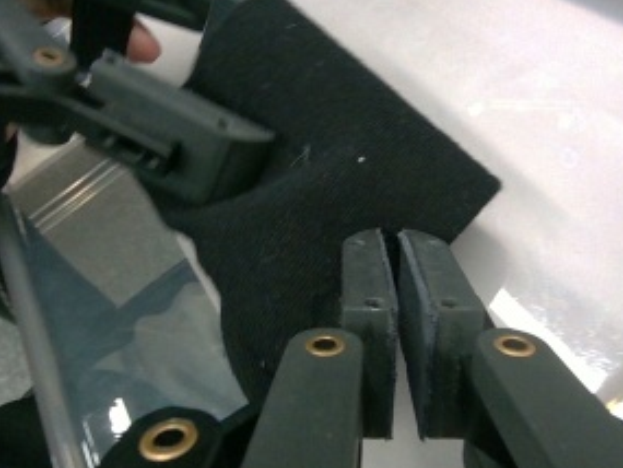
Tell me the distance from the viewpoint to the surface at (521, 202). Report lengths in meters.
0.129m.
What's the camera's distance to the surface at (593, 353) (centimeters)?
10.4cm.
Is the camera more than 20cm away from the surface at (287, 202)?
No.
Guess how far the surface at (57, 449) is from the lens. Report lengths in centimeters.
13.1cm.
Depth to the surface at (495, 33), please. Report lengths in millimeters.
162mm.
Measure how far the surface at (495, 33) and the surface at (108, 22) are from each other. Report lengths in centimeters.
13.0cm.
